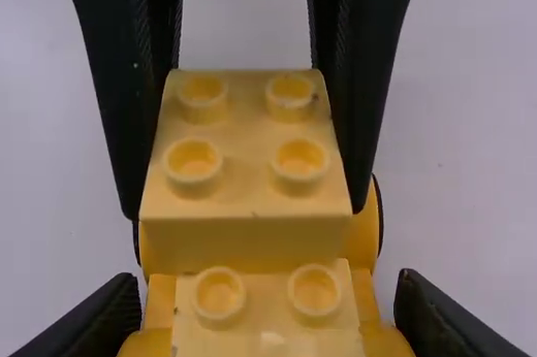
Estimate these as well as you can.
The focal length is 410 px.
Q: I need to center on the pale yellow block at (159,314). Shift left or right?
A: left
